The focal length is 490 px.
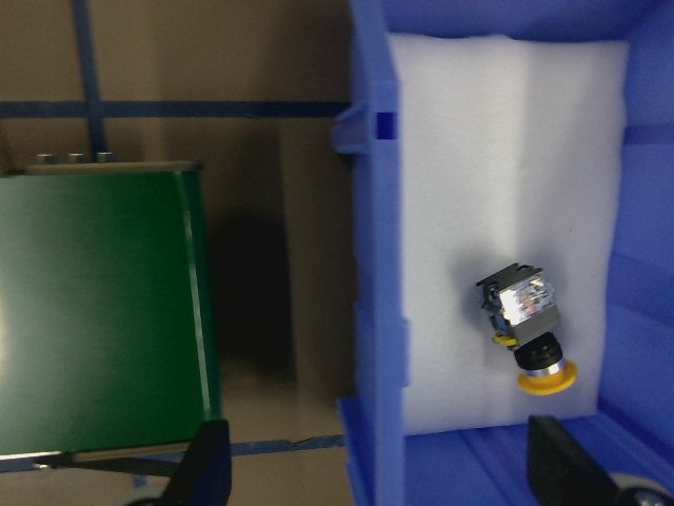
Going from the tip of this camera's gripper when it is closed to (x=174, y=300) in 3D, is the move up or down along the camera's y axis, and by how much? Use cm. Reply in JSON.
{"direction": "up", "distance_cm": 3.2}

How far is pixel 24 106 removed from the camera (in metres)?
0.29

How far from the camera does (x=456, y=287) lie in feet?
1.06

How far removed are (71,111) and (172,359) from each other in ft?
0.54

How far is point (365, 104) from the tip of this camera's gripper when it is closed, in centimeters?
12.4

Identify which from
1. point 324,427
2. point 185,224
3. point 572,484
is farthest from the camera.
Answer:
point 324,427

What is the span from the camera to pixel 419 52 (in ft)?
0.95

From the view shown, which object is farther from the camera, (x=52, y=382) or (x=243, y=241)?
(x=243, y=241)

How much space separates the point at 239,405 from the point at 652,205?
301mm

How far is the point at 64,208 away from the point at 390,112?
6.69 inches

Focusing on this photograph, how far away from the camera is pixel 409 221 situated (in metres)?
0.31

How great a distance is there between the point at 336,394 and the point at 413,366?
0.216 ft

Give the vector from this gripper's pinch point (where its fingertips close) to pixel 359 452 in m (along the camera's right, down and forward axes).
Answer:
(0.000, 0.059, 0.127)

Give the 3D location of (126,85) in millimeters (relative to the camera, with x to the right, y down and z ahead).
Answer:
(-130, -103, 300)

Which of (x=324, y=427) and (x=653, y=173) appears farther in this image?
(x=324, y=427)

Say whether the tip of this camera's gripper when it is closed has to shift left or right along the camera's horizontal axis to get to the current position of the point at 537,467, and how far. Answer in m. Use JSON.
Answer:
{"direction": "right", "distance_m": 0.044}

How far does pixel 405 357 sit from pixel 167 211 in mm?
141

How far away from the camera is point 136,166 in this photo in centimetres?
24.7

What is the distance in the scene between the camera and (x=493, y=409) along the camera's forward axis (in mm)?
344

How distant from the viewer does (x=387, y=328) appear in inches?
8.12

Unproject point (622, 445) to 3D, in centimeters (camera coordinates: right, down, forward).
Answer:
(19.1, 12.9, 32.7)

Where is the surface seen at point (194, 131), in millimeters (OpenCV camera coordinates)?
(-92, -77, 310)

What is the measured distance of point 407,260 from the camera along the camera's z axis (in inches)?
12.34

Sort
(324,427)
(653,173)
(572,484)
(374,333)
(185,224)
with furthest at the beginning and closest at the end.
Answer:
(324,427) > (653,173) > (185,224) > (374,333) > (572,484)

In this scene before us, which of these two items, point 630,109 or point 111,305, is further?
point 630,109

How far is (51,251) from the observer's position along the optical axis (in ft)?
0.82

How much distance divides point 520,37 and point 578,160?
0.09 metres
